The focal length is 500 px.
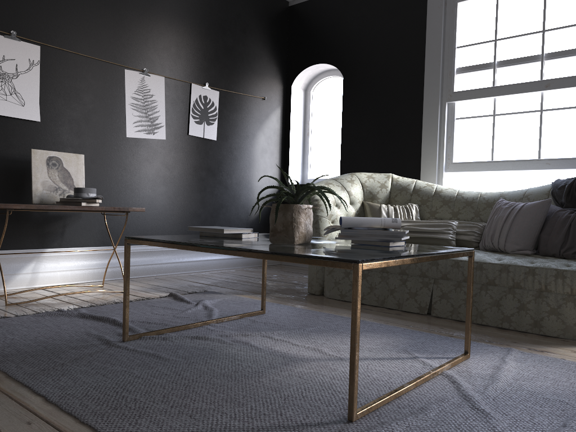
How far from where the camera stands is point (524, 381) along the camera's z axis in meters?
2.20

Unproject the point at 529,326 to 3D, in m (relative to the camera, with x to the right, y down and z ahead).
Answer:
(1.53, 0.64, 3.16)

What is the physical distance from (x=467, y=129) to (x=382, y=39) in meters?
1.53

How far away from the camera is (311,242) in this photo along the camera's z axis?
262 cm

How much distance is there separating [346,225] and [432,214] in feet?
7.90

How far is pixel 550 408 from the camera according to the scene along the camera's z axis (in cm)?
190

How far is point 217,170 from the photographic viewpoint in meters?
5.85

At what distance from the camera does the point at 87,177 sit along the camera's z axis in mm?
4639

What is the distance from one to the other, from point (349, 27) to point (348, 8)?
9.3 inches

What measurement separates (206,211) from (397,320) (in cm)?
299

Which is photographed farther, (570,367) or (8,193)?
(8,193)

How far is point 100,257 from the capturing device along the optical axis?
4748 millimetres

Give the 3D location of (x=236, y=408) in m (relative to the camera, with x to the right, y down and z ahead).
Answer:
(-0.19, 0.66, 1.81)

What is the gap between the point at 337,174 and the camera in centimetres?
659

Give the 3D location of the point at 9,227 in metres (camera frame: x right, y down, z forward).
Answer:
(-2.31, 0.01, 4.14)

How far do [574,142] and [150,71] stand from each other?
4.11 metres

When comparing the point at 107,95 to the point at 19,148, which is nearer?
the point at 19,148

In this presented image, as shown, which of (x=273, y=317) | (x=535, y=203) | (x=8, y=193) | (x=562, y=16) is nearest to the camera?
(x=273, y=317)

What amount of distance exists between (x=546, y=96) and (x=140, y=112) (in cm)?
390

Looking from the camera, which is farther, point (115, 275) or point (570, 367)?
point (115, 275)

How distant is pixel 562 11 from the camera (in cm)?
449

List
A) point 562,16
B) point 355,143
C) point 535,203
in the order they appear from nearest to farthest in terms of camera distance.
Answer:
1. point 535,203
2. point 562,16
3. point 355,143

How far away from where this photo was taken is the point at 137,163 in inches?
198
